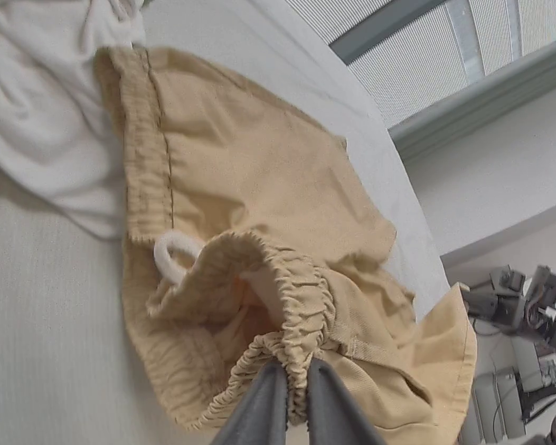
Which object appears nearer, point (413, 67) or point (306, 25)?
point (306, 25)

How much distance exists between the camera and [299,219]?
0.284 meters

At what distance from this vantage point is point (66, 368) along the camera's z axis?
0.101 m

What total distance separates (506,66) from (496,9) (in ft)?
1.392

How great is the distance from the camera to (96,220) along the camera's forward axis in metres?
0.140

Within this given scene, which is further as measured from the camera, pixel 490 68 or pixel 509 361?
pixel 509 361

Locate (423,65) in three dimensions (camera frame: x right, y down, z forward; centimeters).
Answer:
(83.5, -91.5, 132.1)

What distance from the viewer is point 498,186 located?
156.0cm

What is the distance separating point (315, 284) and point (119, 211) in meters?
0.122

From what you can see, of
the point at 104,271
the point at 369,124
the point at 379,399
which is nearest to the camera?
the point at 379,399

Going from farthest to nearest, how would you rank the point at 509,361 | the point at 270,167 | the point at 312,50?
the point at 509,361
the point at 312,50
the point at 270,167

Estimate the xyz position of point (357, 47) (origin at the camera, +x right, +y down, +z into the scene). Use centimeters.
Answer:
(39.2, -88.4, 119.5)

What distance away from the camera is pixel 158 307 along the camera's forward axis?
12.6 cm

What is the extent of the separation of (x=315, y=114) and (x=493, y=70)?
5.795ft

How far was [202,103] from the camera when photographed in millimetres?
197

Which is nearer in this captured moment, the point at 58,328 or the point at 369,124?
the point at 58,328

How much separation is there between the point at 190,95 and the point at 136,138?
6.8 cm

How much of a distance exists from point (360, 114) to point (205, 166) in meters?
0.829

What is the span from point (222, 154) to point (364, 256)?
0.211 m

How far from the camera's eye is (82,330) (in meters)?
0.115

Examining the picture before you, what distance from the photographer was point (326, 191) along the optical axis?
1.245 feet

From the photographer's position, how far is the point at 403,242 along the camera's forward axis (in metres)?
0.609

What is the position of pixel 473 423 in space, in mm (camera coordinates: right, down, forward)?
(1574, 1655, 1588)
